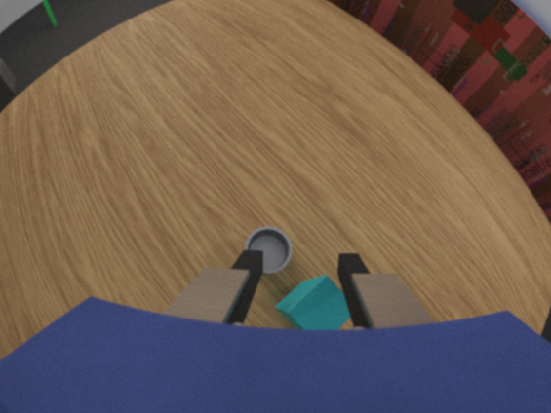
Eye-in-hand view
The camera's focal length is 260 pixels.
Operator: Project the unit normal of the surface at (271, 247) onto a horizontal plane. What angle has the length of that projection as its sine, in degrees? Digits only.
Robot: 0
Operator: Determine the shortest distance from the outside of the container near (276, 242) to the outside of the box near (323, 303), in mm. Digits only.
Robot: 20
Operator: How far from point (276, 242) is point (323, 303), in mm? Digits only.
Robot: 95
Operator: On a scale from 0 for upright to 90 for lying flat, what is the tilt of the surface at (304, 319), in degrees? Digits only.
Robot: 90
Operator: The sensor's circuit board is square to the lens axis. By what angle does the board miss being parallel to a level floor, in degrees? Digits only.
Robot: 20
